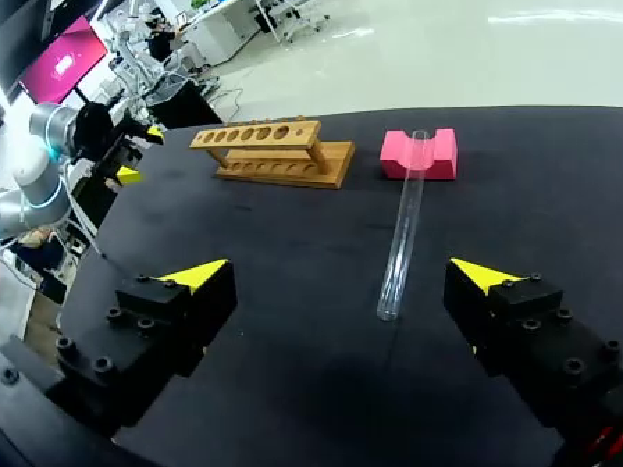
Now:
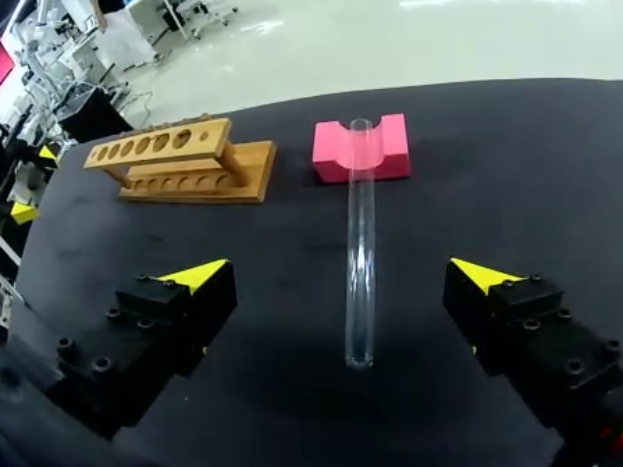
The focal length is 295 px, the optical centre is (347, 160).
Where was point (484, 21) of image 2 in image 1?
[566, 42]
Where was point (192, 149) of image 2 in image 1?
[289, 141]
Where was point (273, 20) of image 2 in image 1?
[363, 28]
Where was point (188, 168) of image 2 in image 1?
[281, 157]
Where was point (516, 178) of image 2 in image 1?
[544, 191]
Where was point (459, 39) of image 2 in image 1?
[541, 59]
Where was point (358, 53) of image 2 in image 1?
[444, 67]
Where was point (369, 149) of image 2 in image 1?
[424, 154]
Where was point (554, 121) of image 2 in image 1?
[589, 144]
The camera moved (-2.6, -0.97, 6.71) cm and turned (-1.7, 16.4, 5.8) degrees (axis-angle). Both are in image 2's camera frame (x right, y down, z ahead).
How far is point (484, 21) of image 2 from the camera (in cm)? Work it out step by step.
Same point in image 1: (566, 42)
Lens distortion: too large to triangulate
Estimated depth ≈ 178.5 cm
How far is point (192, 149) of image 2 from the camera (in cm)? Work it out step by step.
Same point in image 1: (289, 141)
Lens distortion: too large to triangulate
Estimated depth ≈ 21.6 cm
